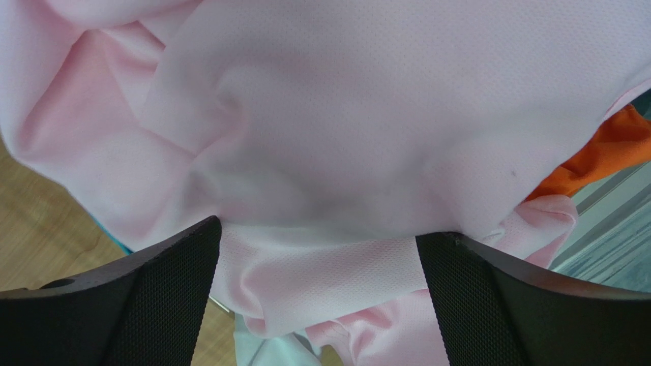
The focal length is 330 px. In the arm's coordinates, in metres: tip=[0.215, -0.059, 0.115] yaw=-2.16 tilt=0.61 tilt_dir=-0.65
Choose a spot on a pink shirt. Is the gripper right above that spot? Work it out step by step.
Pink shirt: at (344, 99)
Where the gripper would land: (319, 219)
Offset right in the picture ≈ 0.008 m
Offset up in the picture ≈ 0.053 m
Picture right, in the arm's axes = (cos(yaw), sin(yaw)) = (cos(-2.16), sin(-2.16)) = (-0.556, -0.831)
Picture up, in the arm's axes = (-sin(yaw), cos(yaw)) = (0.831, -0.556)
Move = offset right × picture right + offset up × picture up = 0.008 × (-0.556, -0.831) + 0.053 × (0.831, -0.556) = (0.040, -0.036) m
Target = tip + move = (0.215, -0.059) + (0.040, -0.036) = (0.255, -0.095) m
Distance to move = √(0.040² + (-0.036)²) = 0.054 m
Lined up (within 0.02 m)? 0.054 ≥ 0.02, so no
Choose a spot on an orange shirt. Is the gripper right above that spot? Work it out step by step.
Orange shirt: at (611, 149)
Where the gripper would land: (319, 219)
Offset right in the picture ≈ 0.162 m
Offset up in the picture ≈ 0.024 m
Picture right, in the arm's axes = (cos(yaw), sin(yaw)) = (cos(-2.16), sin(-2.16)) = (-0.556, -0.831)
Picture up, in the arm's axes = (-sin(yaw), cos(yaw)) = (0.831, -0.556)
Move = offset right × picture right + offset up × picture up = 0.162 × (-0.556, -0.831) + 0.024 × (0.831, -0.556) = (-0.070, -0.148) m
Target = tip + move = (0.215, -0.059) + (-0.070, -0.148) = (0.145, -0.207) m
Distance to move = √((-0.070)² + (-0.148)²) = 0.164 m
Lined up (within 0.02 m)? 0.164 ≥ 0.02, so no
